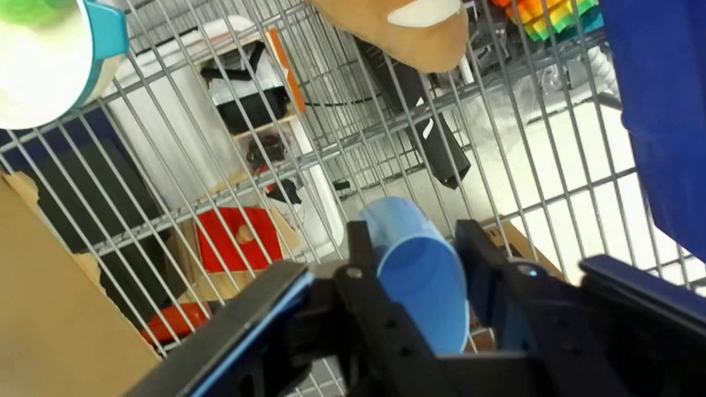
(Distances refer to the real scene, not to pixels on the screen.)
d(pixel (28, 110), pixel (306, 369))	30.4 centimeters.
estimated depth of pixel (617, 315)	11.4 centimeters.
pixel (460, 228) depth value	16.2 centimeters.
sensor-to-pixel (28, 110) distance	31.2 centimeters.
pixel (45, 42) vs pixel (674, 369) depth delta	22.2 centimeters.
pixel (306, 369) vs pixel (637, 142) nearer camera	Pixel (306, 369).
